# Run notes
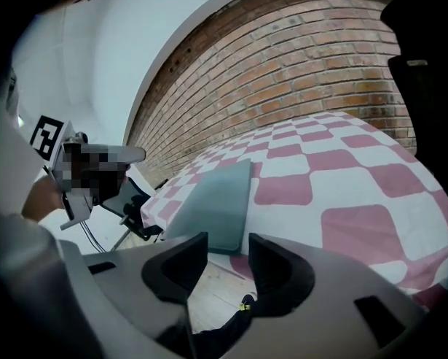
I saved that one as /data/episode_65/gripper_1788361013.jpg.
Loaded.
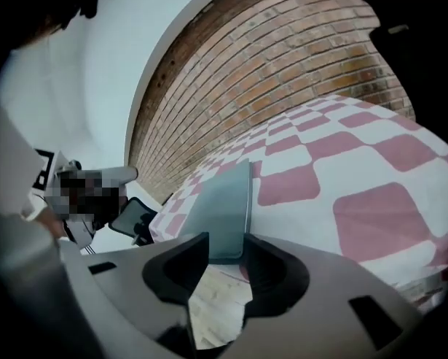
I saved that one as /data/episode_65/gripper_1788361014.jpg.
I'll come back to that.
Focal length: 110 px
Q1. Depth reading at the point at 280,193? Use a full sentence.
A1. The camera sees the point at 280,193 at a depth of 0.138 m.

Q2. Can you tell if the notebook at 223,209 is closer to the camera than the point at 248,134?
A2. Yes

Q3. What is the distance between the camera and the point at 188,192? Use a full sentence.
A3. From the lens, the point at 188,192 is about 0.402 m away.

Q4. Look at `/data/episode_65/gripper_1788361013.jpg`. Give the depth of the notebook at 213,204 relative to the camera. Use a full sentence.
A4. The notebook at 213,204 sits 0.191 m from the camera.

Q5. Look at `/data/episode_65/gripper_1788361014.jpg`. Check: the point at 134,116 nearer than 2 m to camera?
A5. Yes

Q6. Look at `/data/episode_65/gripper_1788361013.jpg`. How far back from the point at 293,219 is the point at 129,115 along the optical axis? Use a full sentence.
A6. Taking the point at 293,219 as the reference, the point at 129,115 is farther away by 0.716 m.

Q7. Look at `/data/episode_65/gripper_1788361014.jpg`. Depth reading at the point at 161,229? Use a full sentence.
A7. Looking through the camera, the point at 161,229 is about 0.295 m away.

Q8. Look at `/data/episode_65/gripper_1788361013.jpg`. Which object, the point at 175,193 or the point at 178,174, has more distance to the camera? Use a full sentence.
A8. Out of the point at 175,193 and the point at 178,174, the one further from the camera is the point at 178,174.

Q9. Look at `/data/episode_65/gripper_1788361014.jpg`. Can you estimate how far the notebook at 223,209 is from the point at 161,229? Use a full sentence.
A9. From the point at 161,229 to the notebook at 223,209 it is 0.258 m.

